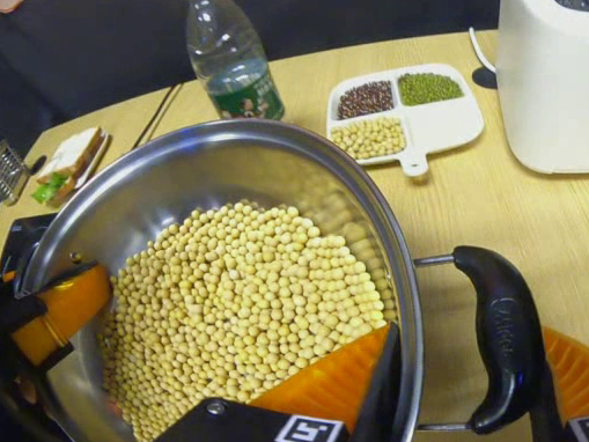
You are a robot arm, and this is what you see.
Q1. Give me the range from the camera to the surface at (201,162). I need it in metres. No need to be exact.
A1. 0.24 m

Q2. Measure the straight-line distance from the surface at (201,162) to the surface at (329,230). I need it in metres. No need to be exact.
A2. 0.10 m

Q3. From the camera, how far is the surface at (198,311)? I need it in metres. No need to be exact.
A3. 0.22 m

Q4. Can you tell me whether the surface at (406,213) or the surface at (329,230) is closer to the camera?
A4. the surface at (329,230)

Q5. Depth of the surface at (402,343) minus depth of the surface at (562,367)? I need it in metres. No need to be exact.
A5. 0.03 m

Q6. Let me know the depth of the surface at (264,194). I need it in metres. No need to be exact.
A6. 0.24 m

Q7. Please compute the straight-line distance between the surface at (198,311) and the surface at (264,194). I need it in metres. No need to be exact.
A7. 0.09 m

